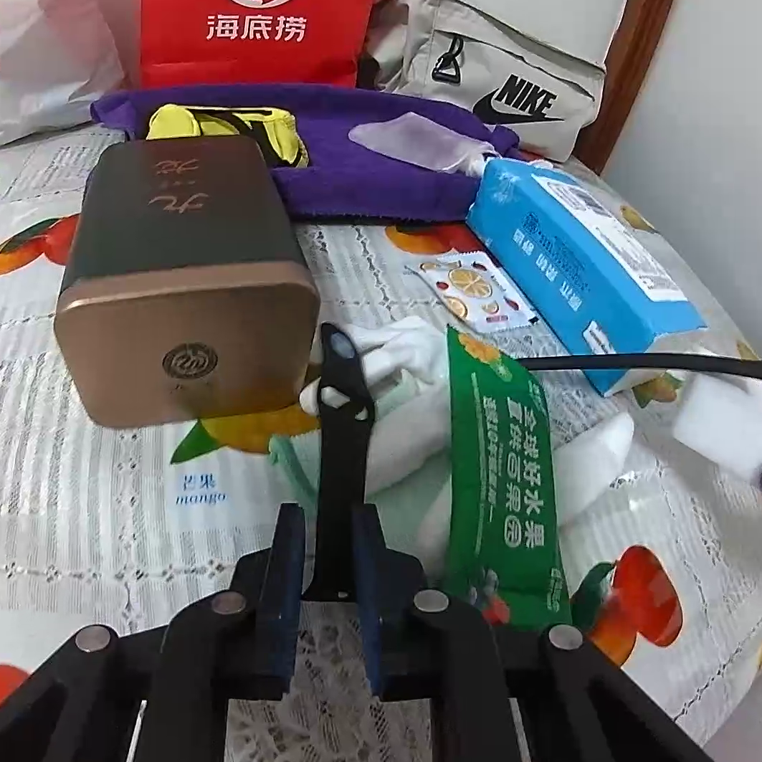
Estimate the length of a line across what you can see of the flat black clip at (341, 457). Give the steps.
Physical size ≈ 8.6 cm
Opposite edges: (332, 602), (349, 338)
Apparent size = √((349 - 332)² + (602 - 338)²) = 265 px
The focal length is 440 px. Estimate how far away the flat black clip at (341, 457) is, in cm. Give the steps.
Depth = focal length · physical size / apparent size = 440 · 8.6 / 265 = 14.3 cm
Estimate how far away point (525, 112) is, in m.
0.407
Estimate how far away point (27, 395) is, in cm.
15.0
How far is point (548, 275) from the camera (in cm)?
22.5
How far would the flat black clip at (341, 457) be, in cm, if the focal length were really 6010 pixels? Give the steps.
Depth = focal length · physical size / apparent size = 6010 · 8.6 / 265 = 195.0 cm
